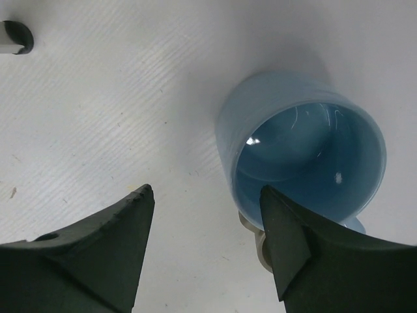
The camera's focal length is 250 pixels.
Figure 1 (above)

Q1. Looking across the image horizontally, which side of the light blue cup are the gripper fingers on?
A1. left

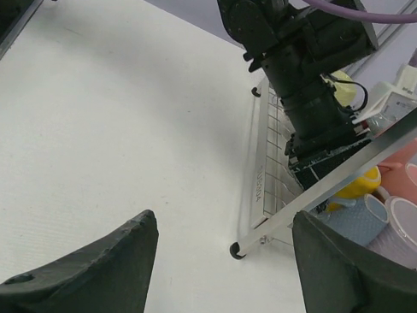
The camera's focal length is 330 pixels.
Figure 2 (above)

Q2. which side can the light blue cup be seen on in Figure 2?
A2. right

